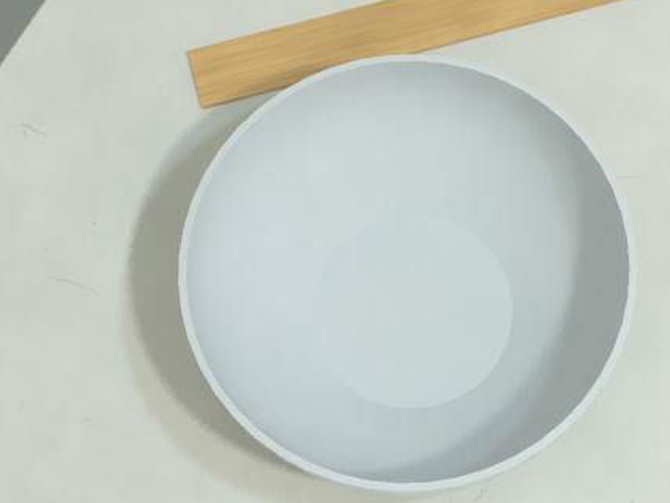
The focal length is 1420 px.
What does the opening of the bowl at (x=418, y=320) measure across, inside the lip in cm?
19.2 centimetres
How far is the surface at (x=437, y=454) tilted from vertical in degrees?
46 degrees
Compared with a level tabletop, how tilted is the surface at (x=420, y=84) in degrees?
80 degrees
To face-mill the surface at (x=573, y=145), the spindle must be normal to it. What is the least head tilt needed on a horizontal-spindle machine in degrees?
5 degrees
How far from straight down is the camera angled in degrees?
19 degrees
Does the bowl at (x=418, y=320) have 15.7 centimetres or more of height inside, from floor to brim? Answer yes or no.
no
